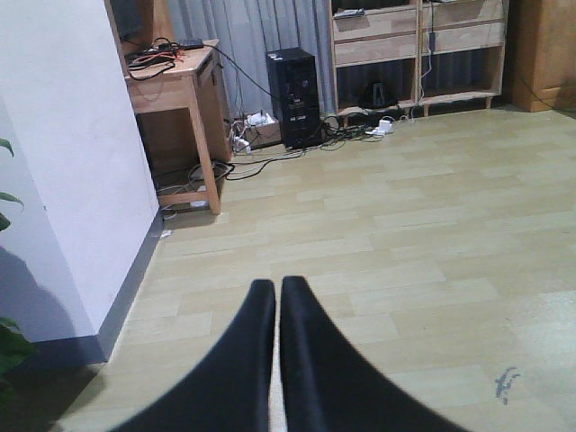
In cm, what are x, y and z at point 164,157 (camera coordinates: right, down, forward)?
(-76.6, -27.1, 297.9)

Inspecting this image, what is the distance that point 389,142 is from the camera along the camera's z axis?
2961mm

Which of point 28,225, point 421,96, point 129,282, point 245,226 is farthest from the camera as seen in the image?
point 421,96

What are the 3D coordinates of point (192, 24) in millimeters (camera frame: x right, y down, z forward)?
(-655, -1315, 3377)

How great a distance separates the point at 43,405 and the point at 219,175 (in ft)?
5.60

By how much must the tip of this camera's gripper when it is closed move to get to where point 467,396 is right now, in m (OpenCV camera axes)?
(0.478, 0.473, 1.020)

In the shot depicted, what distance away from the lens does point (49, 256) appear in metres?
1.20

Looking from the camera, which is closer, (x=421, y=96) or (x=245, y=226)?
(x=245, y=226)

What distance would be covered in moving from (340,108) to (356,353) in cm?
346.2

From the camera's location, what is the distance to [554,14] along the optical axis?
2.87 m

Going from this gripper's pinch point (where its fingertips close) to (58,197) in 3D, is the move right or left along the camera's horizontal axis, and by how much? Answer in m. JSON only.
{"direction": "left", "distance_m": 0.600}

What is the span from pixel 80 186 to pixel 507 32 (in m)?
3.16

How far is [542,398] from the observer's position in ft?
3.63

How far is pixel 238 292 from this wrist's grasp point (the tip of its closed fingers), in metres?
1.58

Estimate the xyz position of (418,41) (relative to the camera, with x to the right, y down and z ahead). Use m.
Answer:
(0.960, -1.075, 3.068)

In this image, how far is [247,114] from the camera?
3440 mm

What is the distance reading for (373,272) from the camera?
167.6 cm

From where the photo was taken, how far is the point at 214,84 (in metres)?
2.80

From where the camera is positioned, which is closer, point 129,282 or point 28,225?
point 28,225

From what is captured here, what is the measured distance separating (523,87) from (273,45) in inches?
72.43

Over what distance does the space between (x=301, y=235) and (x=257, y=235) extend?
20.5cm

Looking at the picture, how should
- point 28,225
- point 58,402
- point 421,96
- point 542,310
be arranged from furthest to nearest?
1. point 421,96
2. point 542,310
3. point 58,402
4. point 28,225

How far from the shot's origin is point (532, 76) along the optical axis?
3.06 metres

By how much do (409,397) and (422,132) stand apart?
317.1cm

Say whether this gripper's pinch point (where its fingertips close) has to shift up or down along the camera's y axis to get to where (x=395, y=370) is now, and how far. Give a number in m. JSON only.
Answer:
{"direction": "down", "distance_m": 0.448}

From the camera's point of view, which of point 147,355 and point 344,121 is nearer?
point 147,355

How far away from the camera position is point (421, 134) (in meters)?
3.03
